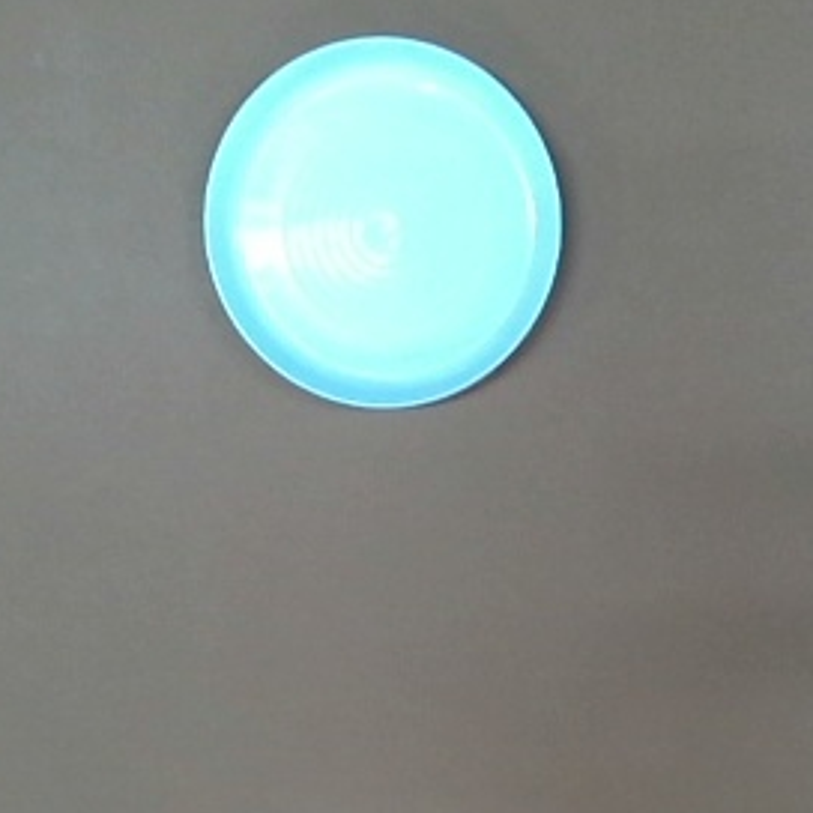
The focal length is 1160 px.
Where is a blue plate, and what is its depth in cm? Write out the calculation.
Pixel: (381, 195)
Opposite edges: (254, 92), (514, 352)
Span in pixels = √((514 - 254)² + (352 - 92)²) = 368 px
Physical span ≈ 18.7 cm
Distance from the camera = focal length × physical span / span in pixels = 1160 × 18.7 / 368 = 58.9 cm
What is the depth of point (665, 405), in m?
0.63
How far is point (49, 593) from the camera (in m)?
0.66
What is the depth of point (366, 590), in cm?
65.8
